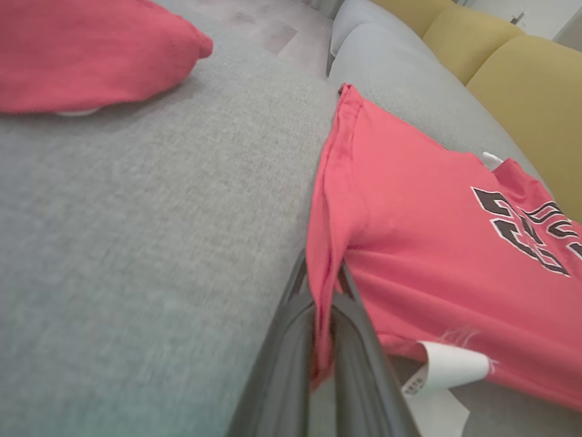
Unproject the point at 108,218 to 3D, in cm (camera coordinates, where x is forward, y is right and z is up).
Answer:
(10.7, -6.2, 0.0)

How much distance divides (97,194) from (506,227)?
22.8 cm

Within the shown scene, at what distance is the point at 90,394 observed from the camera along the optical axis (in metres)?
0.08

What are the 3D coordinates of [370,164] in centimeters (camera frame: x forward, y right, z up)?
(18.9, 5.2, 3.5)

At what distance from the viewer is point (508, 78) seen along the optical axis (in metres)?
1.09

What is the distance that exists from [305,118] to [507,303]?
0.17 m

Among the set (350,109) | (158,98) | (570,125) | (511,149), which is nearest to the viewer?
(158,98)

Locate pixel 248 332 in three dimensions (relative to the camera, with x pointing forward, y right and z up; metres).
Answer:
(0.100, -0.014, -0.038)

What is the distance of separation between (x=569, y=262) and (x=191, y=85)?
27.6 centimetres

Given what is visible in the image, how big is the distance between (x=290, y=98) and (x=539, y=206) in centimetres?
22.7

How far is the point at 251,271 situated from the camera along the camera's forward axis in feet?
0.38

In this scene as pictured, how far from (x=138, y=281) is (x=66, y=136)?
69 millimetres

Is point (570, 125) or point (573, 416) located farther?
point (570, 125)

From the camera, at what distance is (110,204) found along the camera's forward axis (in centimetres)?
11.1

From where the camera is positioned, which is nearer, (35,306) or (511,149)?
(35,306)

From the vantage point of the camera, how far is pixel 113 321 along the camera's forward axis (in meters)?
0.09

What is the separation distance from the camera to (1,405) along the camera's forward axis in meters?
0.07

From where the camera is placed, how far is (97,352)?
82 mm

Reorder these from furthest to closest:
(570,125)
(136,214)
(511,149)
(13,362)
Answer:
(570,125) → (511,149) → (136,214) → (13,362)

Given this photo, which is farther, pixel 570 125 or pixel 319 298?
pixel 570 125

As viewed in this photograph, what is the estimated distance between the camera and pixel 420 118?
53.4cm

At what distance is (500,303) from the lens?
0.411 ft

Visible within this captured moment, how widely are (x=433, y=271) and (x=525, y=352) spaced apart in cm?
4.9
